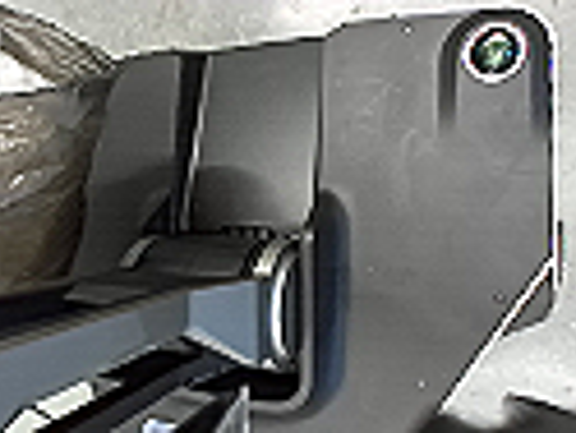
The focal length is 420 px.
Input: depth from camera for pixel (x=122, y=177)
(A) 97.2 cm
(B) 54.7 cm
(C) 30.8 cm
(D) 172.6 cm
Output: B
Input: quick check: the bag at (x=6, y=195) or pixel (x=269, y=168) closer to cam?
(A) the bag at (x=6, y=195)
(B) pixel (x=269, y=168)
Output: A
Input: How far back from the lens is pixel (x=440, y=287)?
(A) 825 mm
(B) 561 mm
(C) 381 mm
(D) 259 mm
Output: C
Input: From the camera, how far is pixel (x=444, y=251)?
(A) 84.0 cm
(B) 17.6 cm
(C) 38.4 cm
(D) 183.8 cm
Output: C
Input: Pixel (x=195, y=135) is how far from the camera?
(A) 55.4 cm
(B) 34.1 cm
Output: A
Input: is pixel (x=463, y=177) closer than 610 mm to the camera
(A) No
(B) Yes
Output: B
